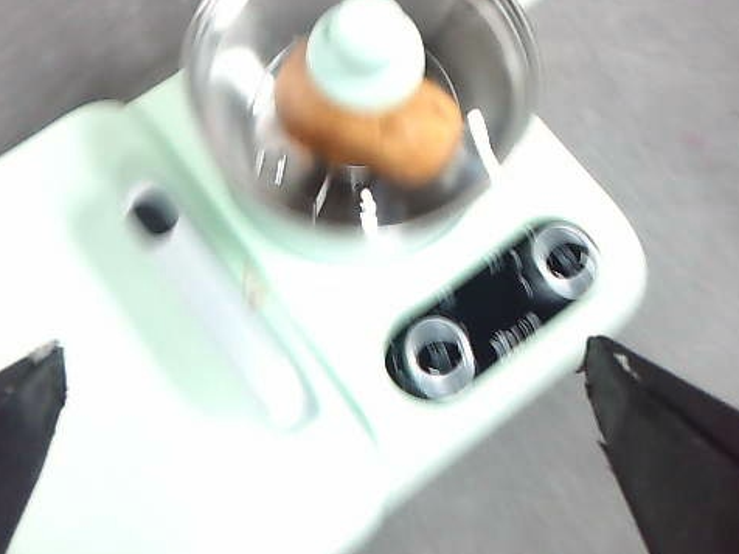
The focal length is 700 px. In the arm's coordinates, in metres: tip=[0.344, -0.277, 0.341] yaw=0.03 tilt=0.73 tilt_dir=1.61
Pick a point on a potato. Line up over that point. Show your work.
Potato: at (401, 138)
Where the gripper would land: (338, 426)
Gap right in the image ≈ 0.031 m
Gap up in the image ≈ 0.120 m
Image right, in the arm's axes = (cos(yaw), sin(yaw)) = (cos(0.03), sin(0.03)) = (1.000, 0.030)
Image up, in the arm's axes = (-sin(yaw), cos(yaw)) = (-0.030, 1.000)
Move = gap right × image right + gap up × image up = 0.031 × (1.000, 0.030) + 0.120 × (-0.030, 1.000) = (0.027, 0.121) m
New position = tip + move = (0.344, -0.277) + (0.027, 0.121) = (0.371, -0.156) m
Distance to move = √(0.027² + 0.121²) = 0.124 m
Lined up before the move (within 0.02 m)? 0.124 ≥ 0.02, so no
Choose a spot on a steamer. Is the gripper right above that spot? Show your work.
Steamer: at (502, 38)
Where the gripper would land: (338, 426)
Gap right in the image ≈ 0.075 m
Gap up in the image ≈ 0.160 m
Image right, in the arm's axes = (cos(yaw), sin(yaw)) = (cos(0.03), sin(0.03)) = (1.000, 0.030)
Image up, in the arm's axes = (-sin(yaw), cos(yaw)) = (-0.030, 1.000)
Move = gap right × image right + gap up × image up = 0.075 × (1.000, 0.030) + 0.160 × (-0.030, 1.000) = (0.070, 0.162) m
New position = tip + move = (0.344, -0.277) + (0.070, 0.162) = (0.414, -0.115) m
Distance to move = √(0.070² + 0.162²) = 0.176 m
Lined up (within 0.02 m)? 0.176 ≥ 0.02, so no
